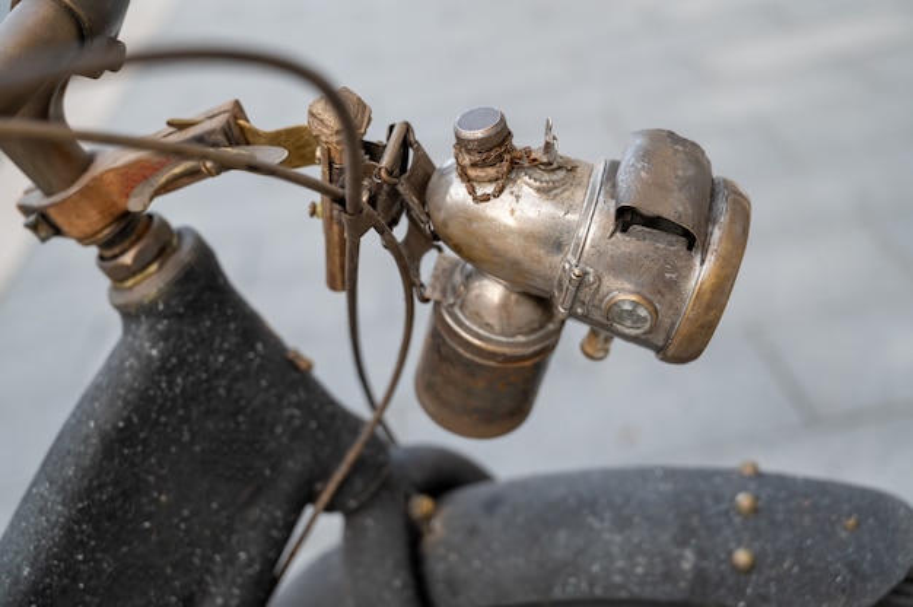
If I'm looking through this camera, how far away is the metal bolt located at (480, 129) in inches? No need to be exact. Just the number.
22

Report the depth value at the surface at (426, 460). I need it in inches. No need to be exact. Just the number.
32

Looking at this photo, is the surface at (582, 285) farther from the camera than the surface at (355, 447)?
no

